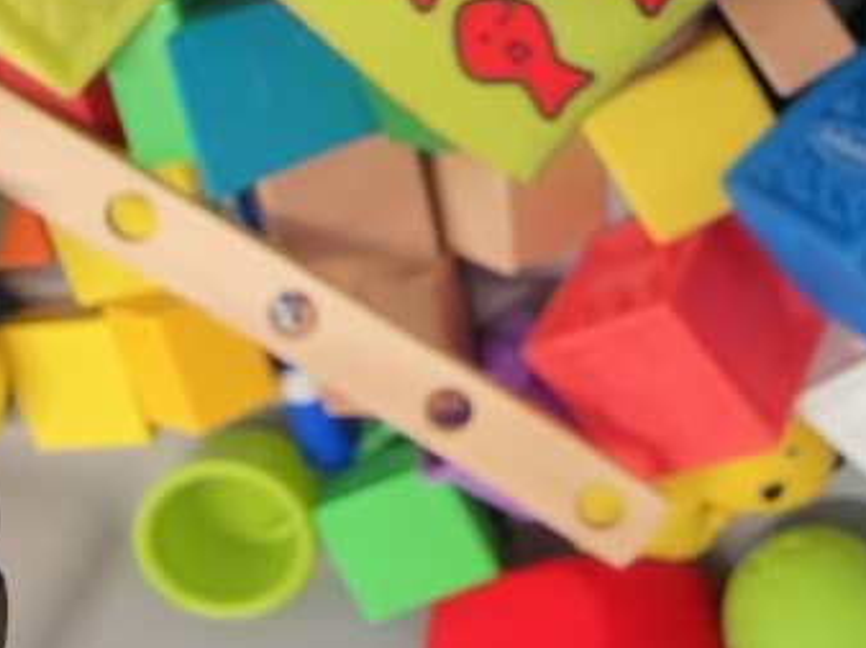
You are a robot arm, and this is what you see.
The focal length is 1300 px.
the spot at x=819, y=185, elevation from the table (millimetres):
28
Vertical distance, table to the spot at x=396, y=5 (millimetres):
69
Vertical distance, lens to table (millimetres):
312
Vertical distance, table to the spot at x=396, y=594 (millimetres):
0
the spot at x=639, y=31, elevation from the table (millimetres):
72
